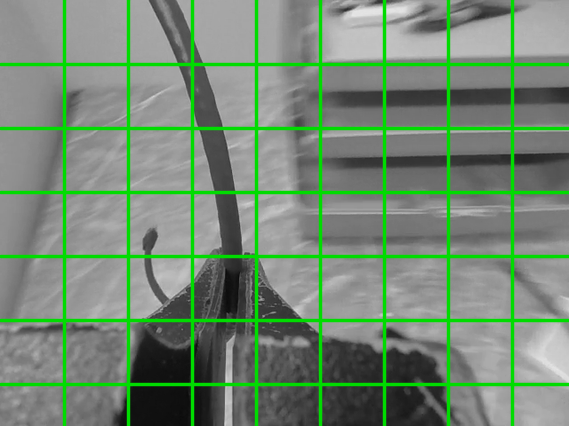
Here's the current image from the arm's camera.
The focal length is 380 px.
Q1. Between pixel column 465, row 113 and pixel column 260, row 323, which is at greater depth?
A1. pixel column 465, row 113

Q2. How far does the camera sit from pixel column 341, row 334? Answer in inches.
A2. 20.3

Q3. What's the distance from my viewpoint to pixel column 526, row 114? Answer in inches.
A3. 20.6

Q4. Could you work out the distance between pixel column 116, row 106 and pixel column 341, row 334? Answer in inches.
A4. 21.9

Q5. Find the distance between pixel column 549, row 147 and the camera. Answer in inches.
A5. 19.6

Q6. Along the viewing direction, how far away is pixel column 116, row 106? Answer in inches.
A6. 27.1

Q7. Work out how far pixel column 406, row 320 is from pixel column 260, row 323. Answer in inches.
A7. 19.5

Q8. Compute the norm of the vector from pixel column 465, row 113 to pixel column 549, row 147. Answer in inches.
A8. 4.2

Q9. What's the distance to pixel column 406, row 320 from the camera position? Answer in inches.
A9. 20.8

